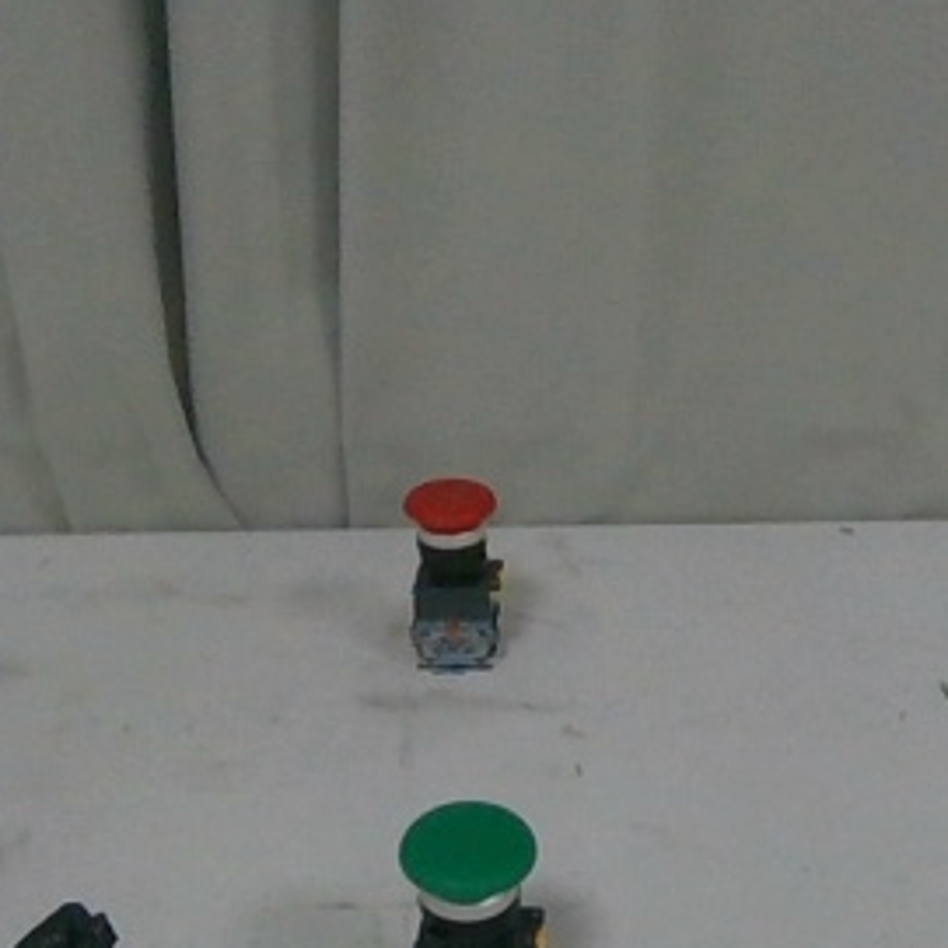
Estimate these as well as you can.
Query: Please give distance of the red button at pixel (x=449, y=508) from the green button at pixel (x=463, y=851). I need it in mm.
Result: Just about 208 mm.
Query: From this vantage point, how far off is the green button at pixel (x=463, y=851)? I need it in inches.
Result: It's roughly 15.1 in from the lens.
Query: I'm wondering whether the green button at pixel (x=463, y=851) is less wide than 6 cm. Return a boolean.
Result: True
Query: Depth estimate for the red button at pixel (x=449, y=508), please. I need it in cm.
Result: The red button at pixel (x=449, y=508) sits about 56.2 cm away.
